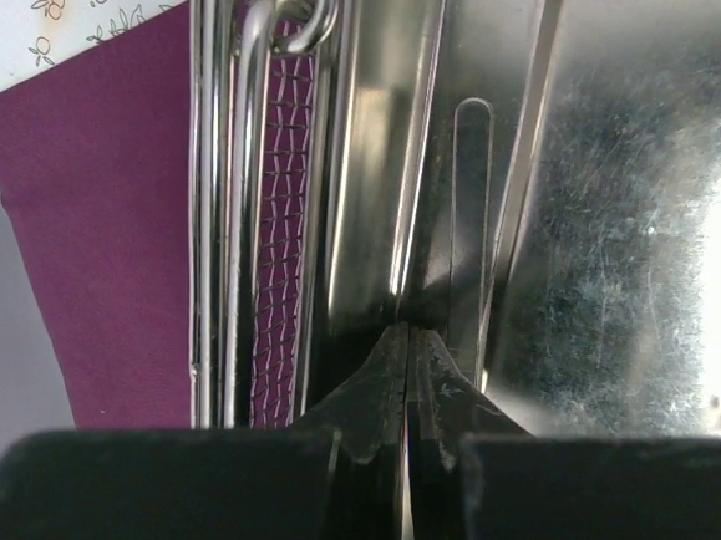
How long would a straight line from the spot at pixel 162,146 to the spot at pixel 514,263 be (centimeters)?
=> approx. 12.3 cm
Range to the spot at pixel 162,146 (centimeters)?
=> approx. 18.4 cm
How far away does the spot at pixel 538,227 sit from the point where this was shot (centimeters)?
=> approx. 12.6 cm
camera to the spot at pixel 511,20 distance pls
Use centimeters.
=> approx. 11.6 cm
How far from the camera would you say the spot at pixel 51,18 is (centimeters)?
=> approx. 19.4 cm
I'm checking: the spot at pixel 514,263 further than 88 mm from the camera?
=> yes
